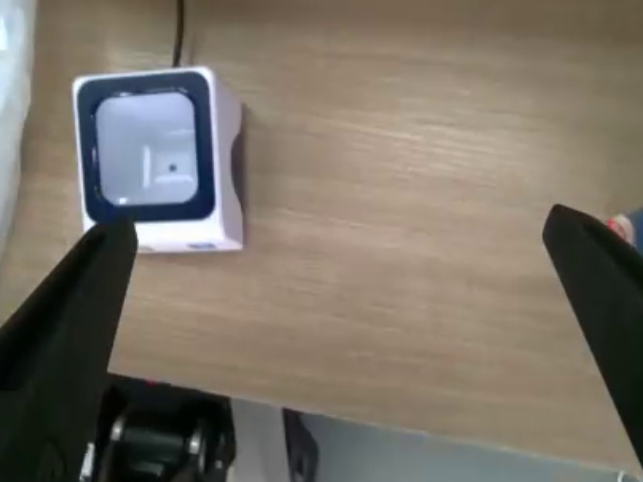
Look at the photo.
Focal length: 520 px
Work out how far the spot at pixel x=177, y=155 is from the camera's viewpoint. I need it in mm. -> 304
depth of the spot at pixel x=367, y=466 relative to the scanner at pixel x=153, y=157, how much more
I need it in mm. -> 804
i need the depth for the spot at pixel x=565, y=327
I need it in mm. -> 325
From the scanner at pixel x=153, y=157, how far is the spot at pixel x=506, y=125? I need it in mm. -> 222
